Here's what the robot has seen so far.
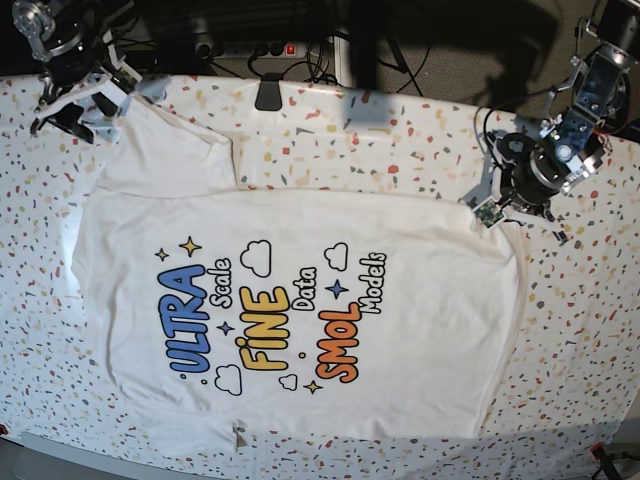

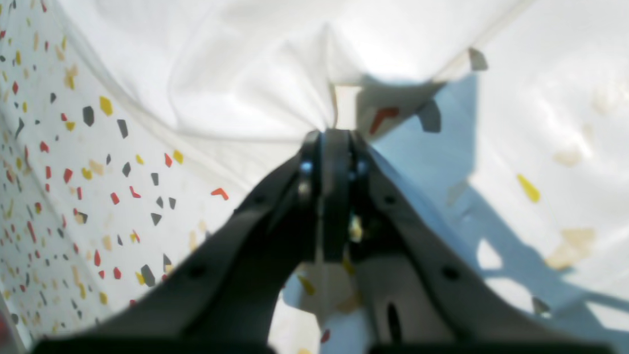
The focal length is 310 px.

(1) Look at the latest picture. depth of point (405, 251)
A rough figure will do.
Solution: Point (405, 251) is at a depth of 7 centimeters.
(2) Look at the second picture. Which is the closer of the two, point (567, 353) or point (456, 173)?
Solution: In the comparison between point (567, 353) and point (456, 173), the closer to the camera is point (567, 353).
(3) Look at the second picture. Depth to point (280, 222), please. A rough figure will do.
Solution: From the lens, point (280, 222) is about 9 centimeters away.
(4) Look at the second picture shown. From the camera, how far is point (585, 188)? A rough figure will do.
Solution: The camera depth at point (585, 188) is 9 centimeters.
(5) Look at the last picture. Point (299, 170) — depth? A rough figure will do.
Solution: By my estimate, point (299, 170) is 10 centimeters from the camera.
